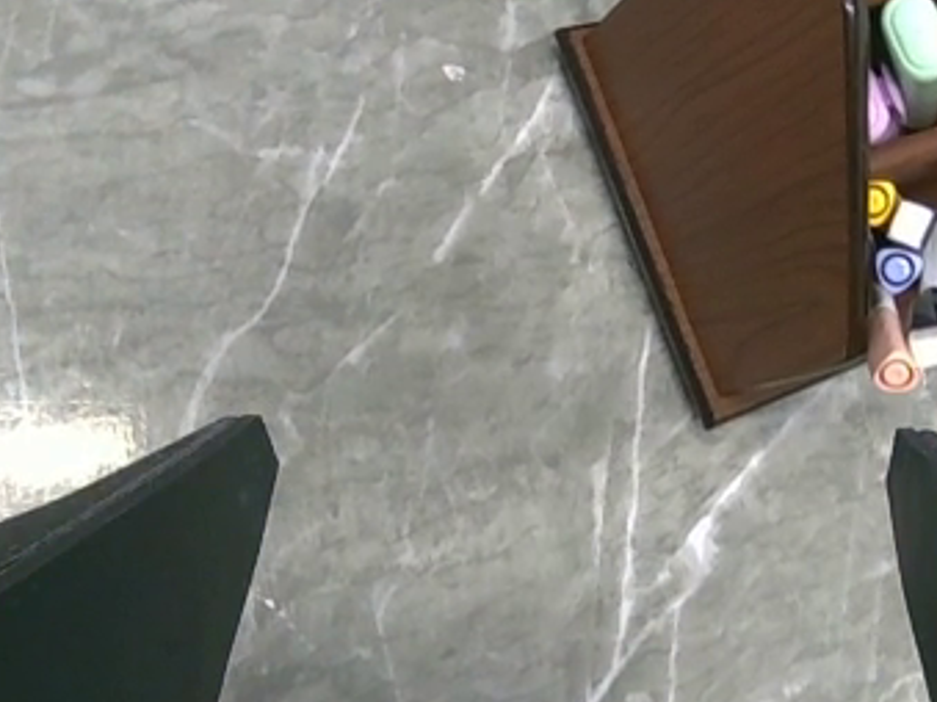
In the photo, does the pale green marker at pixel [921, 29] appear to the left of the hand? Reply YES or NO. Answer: NO
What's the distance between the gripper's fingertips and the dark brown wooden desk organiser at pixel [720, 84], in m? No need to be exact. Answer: Approx. 0.19m
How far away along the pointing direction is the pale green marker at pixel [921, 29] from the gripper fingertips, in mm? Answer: Approx. 148mm
